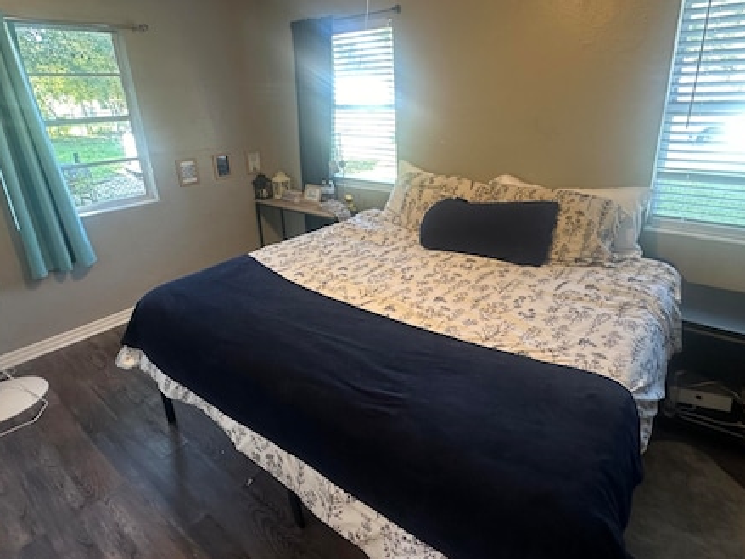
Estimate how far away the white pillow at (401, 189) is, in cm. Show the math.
Edge pixels: (416, 165), (390, 213)
Real span ≈ 35.8 cm
Span in the image = √((416 − 390)² + (213 − 165)²) = 55 px
Focal length ≈ 420 px
Distance from the camera = focal length × real span / span in the image = 420 × 35.8 / 55 = 273.4 cm
